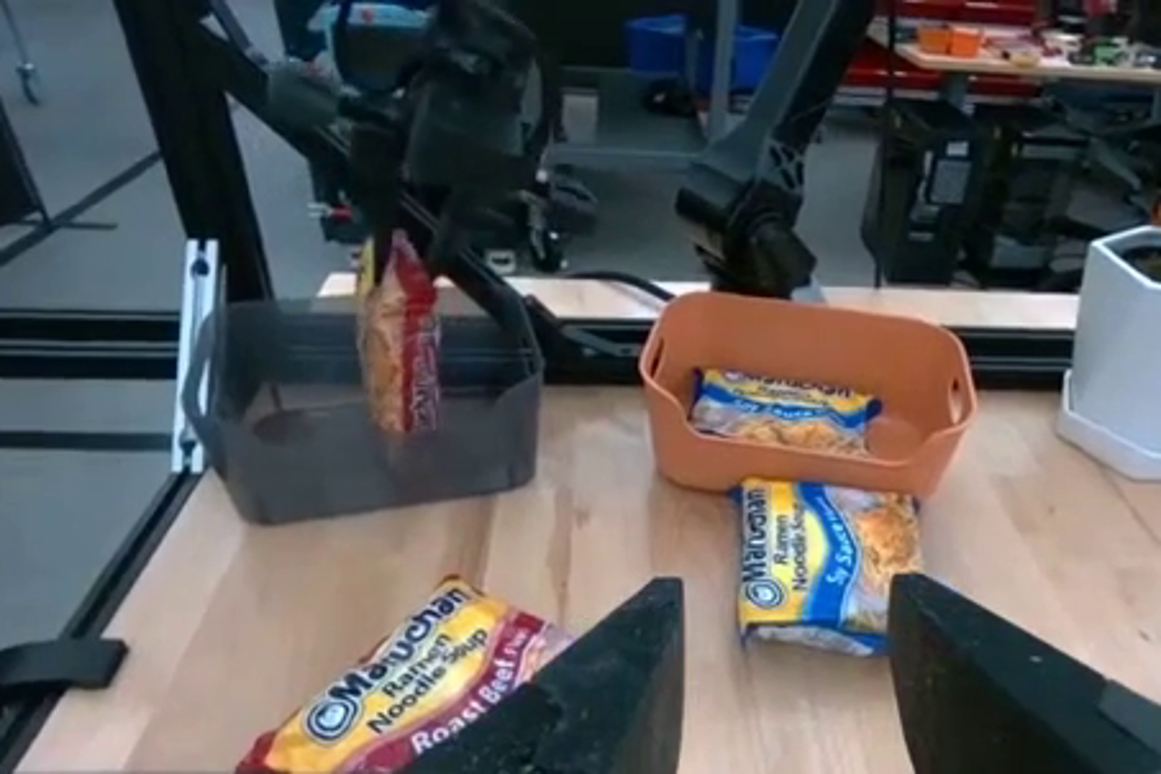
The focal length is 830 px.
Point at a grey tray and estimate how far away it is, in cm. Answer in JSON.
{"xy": [367, 421], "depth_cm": 46.1}
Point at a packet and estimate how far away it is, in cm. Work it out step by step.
Pixel: (401, 334)
Edge pixels: (398, 231), (398, 434)
Span in the image = 434 - 231 = 203 px
True span: about 11.2 cm
Depth = focal length * true span / span in the image = 830 * 11.2 / 203 = 45.8 cm
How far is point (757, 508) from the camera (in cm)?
47.5
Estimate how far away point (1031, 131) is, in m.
2.739
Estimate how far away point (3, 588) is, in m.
1.538
